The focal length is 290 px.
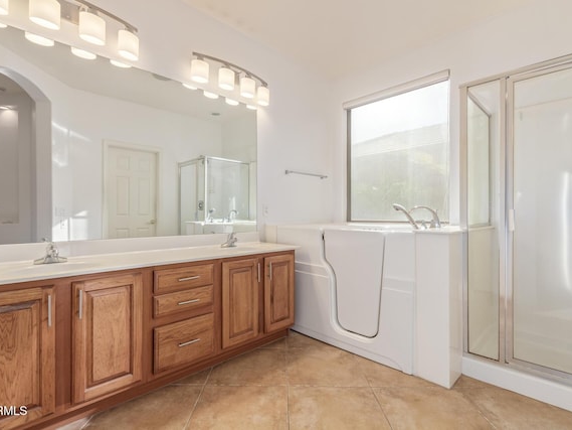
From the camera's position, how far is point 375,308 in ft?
6.87

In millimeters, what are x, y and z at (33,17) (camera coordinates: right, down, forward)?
(-1385, -1081, 1529)

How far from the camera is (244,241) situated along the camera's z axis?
263 centimetres

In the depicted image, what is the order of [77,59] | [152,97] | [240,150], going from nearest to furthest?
[77,59] → [152,97] → [240,150]

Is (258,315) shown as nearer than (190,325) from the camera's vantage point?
No

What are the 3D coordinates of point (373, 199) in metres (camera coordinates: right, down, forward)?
(0.96, -0.17, 3.20)

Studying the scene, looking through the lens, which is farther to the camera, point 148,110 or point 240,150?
point 240,150

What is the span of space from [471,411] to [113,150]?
2622 millimetres

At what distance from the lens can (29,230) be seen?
61.1 inches

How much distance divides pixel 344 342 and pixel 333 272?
55cm

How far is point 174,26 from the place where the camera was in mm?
2108

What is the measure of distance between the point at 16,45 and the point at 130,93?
1.92 ft

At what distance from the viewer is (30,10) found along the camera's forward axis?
1.52 m

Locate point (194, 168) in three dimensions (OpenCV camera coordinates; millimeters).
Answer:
(-728, -367, 2250)

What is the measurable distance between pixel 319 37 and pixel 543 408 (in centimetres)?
307

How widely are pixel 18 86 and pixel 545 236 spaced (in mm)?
3571

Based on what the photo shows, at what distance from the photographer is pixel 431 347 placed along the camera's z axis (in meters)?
1.85

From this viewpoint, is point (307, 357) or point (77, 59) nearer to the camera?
point (77, 59)

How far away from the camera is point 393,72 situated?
9.63 ft

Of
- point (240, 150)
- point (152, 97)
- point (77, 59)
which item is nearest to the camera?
point (77, 59)

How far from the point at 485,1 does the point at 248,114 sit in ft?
6.45

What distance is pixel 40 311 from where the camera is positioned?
122 cm

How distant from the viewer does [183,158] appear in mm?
2180
